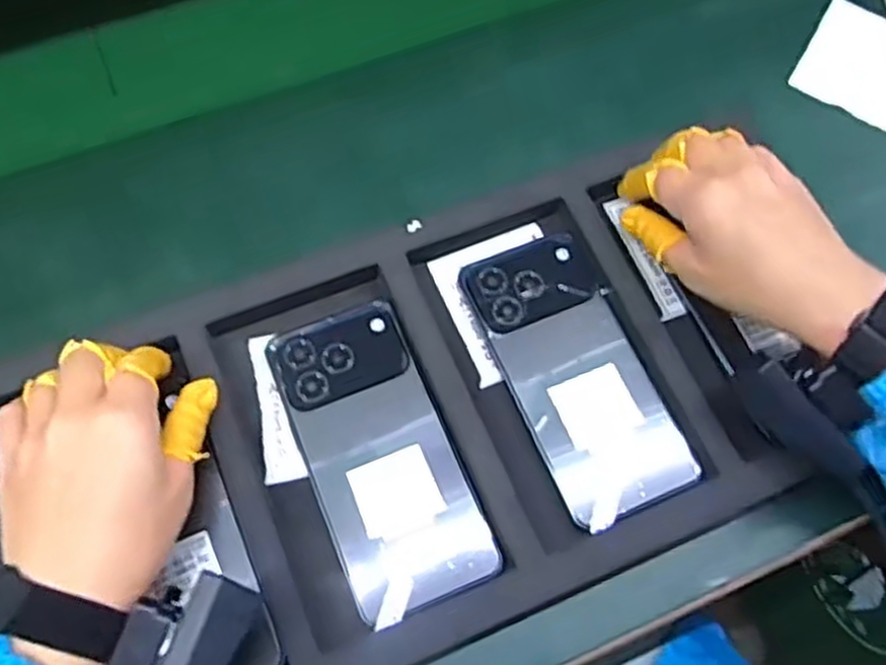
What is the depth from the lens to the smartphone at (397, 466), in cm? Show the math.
Opposite edges: (331, 316), (435, 600)
Actual span across the line of sight: about 15.8 cm
Span in the image = sqrt((435 - 331)^2 + (600 - 316)^2) = 302 px
Focal length: about 780 px
Distance from the camera = focal length * actual span / span in the image = 780 * 15.8 / 302 = 40.8 cm
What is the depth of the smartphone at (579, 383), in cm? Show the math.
Opposite edges: (513, 248), (644, 506)
Actual span across the line of sight: about 16.1 cm
Span in the image = sqrt((644 - 513)^2 + (506 - 248)^2) = 289 px
Distance from the camera = focal length * actual span / span in the image = 780 * 16.1 / 289 = 43.5 cm
